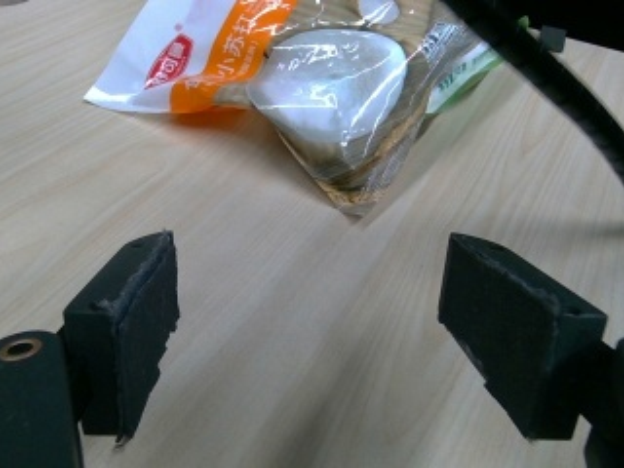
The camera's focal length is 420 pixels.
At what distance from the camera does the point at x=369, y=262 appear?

7.9 inches

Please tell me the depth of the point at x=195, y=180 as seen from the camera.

8.9 inches

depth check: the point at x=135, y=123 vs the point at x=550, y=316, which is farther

the point at x=135, y=123

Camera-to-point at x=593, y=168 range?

10.4 inches

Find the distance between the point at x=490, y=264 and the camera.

3.4 inches

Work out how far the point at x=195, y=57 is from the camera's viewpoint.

10.6 inches

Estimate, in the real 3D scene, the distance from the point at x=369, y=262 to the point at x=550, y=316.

5.1 inches

